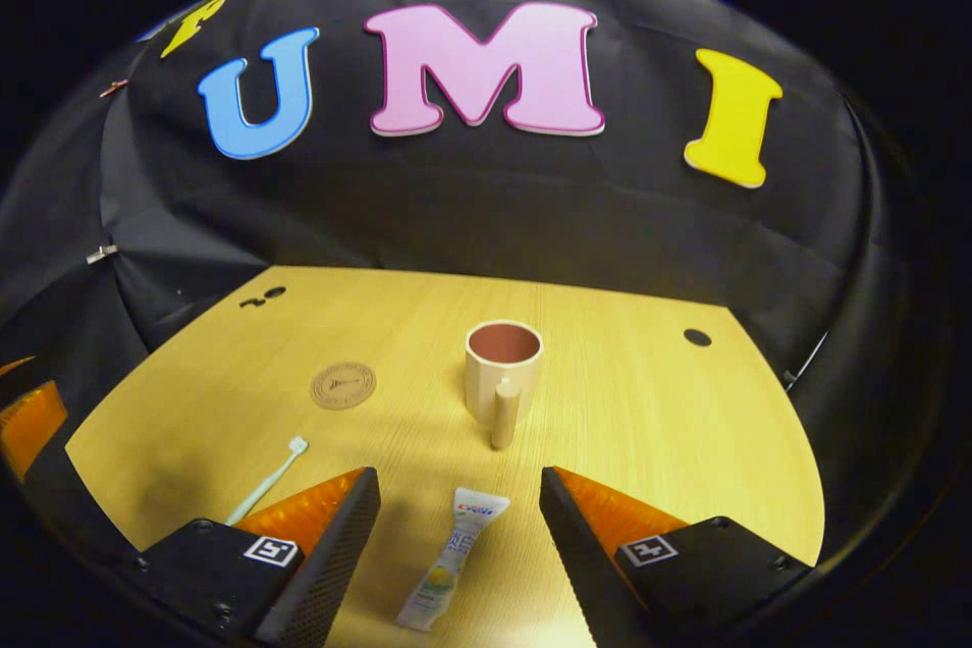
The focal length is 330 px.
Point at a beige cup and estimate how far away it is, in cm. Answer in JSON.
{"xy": [504, 344], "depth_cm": 36.9}
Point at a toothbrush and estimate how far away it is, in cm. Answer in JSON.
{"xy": [297, 443], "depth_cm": 31.8}
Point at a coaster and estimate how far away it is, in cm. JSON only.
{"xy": [341, 387], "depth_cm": 40.7}
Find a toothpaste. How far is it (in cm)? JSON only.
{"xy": [478, 507], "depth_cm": 25.3}
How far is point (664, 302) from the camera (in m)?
0.57
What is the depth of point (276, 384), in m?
0.41
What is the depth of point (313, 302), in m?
0.62
